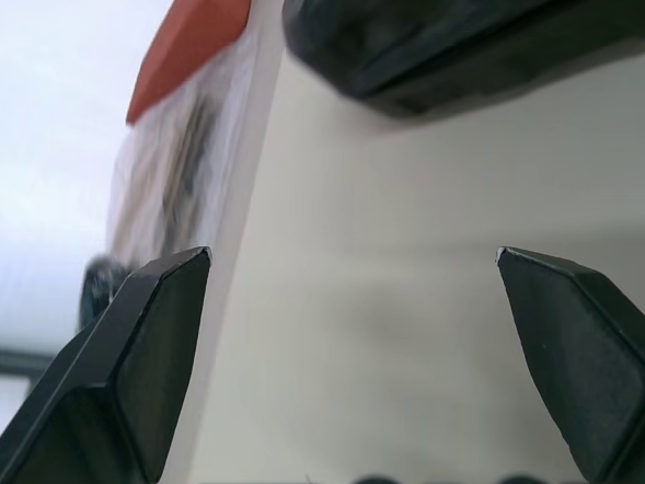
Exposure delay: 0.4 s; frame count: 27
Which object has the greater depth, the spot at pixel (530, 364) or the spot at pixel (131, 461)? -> the spot at pixel (530, 364)
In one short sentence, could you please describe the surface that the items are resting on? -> The items are on a plain, pale, off-white surface.
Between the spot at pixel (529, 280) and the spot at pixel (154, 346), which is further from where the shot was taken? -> the spot at pixel (529, 280)
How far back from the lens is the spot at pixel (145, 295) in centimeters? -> 7.0 centimeters
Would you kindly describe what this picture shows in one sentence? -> Two dark gripper fingers are spread over a pale surface, with a blurry black object at the top right and a reddish-orange item and a clear plastic packet at the upper left.
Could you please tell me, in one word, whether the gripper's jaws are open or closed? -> Open
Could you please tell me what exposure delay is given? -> The exposure delay is 0.4 s.
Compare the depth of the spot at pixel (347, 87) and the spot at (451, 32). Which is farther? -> the spot at pixel (347, 87)
